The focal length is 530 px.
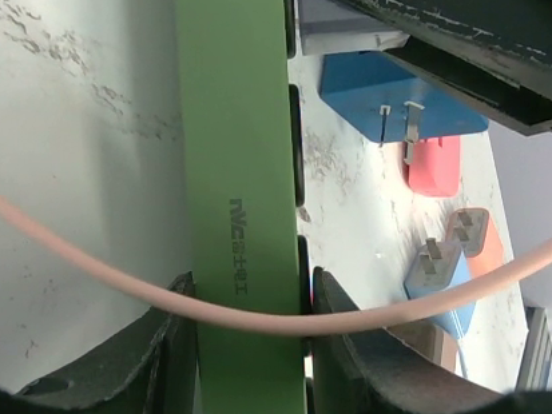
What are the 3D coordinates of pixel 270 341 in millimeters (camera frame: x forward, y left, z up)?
(135, 1, -35)

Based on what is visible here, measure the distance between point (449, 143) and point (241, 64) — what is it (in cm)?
22.0

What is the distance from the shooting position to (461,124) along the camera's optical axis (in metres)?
0.258

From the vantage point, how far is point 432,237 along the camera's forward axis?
0.346m

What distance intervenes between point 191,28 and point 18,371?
9.6cm

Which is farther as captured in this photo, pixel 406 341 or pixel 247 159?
pixel 406 341

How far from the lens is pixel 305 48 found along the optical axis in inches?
6.40

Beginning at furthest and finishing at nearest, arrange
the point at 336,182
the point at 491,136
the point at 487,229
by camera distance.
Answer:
the point at 491,136 → the point at 487,229 → the point at 336,182

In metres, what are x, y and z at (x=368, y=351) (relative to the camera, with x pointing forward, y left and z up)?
(0.088, -0.016, -0.025)

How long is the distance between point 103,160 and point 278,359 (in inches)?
2.87

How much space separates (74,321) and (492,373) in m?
0.413

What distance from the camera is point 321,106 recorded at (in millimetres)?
240

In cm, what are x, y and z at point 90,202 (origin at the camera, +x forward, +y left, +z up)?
(14.2, 5.1, 0.1)

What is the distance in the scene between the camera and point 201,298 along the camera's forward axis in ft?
0.437

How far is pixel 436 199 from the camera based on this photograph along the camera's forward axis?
0.355 m

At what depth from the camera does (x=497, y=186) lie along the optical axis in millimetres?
481

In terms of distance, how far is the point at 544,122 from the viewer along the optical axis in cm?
16.9

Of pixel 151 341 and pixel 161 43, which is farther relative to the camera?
pixel 161 43

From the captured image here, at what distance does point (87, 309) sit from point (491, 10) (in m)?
0.131

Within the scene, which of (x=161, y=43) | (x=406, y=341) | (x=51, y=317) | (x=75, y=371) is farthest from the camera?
(x=406, y=341)

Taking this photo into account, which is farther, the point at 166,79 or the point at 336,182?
the point at 336,182

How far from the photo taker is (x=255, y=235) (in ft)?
0.442

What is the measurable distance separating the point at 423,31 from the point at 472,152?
0.996 feet
